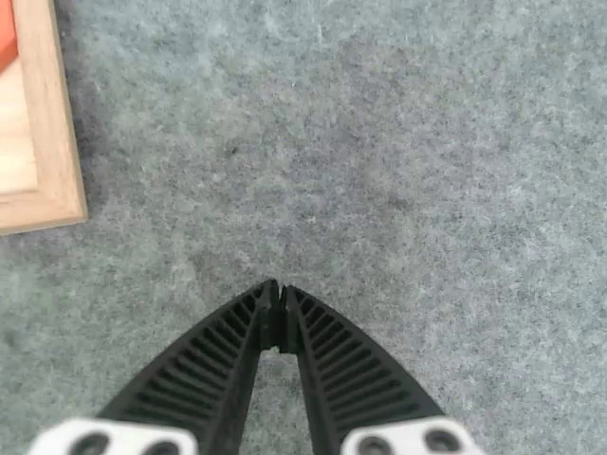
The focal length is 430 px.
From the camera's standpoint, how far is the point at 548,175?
0.602 ft

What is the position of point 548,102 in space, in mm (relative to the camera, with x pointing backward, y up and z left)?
(-189, 55, -104)

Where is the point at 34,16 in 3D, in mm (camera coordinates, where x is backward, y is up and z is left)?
(-129, 64, 85)

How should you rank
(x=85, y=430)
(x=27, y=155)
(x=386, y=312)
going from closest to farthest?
1. (x=85, y=430)
2. (x=27, y=155)
3. (x=386, y=312)

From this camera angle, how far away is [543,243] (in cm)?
17.8

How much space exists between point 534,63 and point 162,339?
7.43 inches

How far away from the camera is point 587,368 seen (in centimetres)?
17.6

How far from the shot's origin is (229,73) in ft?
0.500

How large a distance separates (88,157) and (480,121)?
14.8 centimetres

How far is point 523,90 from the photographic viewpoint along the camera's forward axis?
18.6cm

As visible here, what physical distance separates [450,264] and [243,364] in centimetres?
9.7

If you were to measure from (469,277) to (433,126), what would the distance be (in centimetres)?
6.1

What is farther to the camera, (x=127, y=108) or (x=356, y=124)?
(x=356, y=124)

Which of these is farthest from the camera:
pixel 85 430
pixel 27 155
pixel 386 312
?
pixel 386 312

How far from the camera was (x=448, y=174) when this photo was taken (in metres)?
0.171

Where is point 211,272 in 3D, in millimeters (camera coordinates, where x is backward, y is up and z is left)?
(-142, -15, 33)

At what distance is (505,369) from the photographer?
0.544 ft

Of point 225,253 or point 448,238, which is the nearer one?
point 225,253

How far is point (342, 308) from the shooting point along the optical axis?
0.152 m

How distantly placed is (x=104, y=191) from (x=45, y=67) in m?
0.040

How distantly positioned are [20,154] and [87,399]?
77 millimetres

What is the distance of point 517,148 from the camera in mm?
181
